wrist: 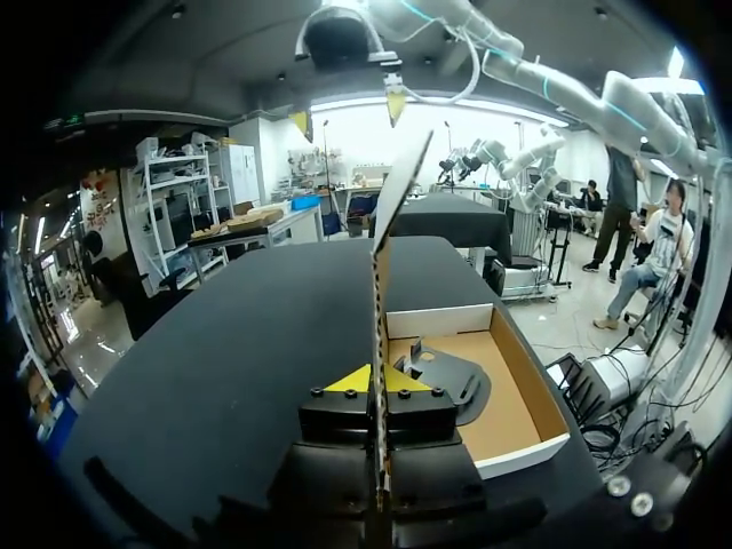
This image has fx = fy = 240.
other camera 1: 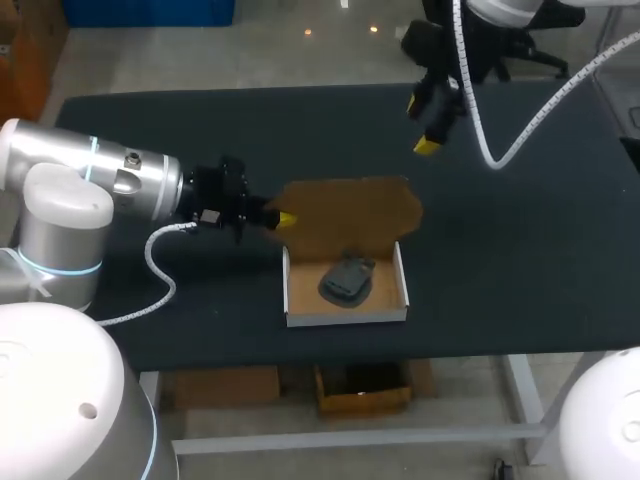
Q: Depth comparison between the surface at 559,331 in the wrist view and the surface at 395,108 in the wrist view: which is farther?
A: surface at 559,331 in the wrist view
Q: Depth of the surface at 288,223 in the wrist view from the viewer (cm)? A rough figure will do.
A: 161
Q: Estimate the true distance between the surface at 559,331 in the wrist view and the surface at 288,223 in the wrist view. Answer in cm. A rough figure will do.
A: 206
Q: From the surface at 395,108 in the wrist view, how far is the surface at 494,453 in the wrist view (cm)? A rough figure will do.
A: 34
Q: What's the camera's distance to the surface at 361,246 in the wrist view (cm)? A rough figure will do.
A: 70
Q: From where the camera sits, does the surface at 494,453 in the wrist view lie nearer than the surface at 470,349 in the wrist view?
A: Yes.
